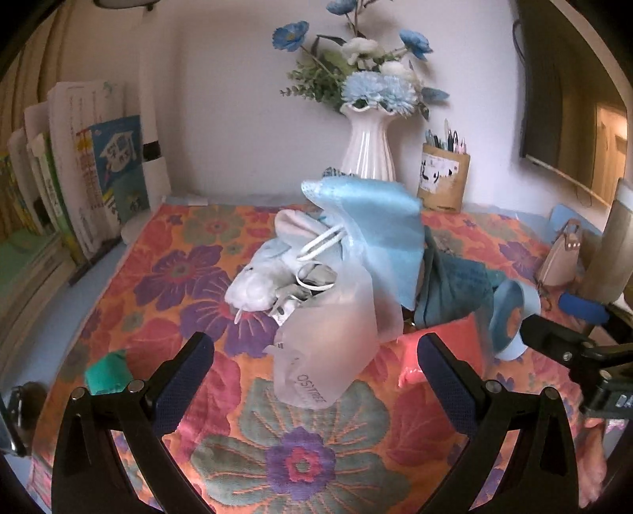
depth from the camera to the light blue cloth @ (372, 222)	112 millimeters
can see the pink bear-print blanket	no
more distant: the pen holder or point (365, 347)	the pen holder
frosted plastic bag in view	yes
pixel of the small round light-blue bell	not in the image
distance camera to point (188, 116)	338 millimeters
